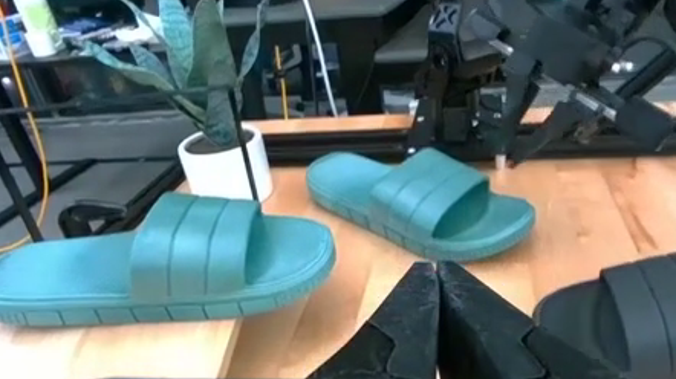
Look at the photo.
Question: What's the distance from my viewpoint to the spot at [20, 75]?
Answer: It's roughly 2.199 m from the lens.

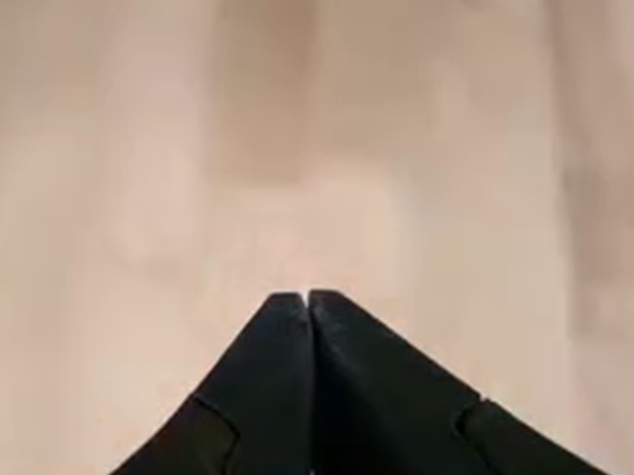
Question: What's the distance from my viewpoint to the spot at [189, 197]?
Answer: It's roughly 0.349 m from the lens.

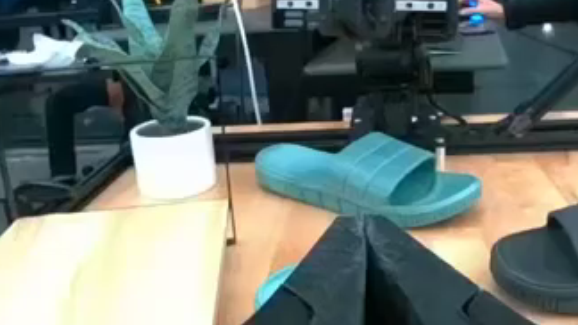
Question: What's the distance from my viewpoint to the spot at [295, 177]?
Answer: It's roughly 0.646 m from the lens.

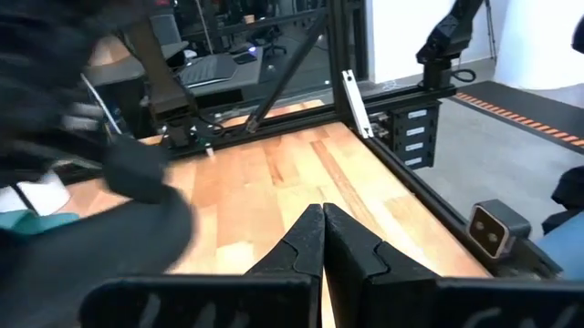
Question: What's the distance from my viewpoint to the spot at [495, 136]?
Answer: It's roughly 2.332 m from the lens.

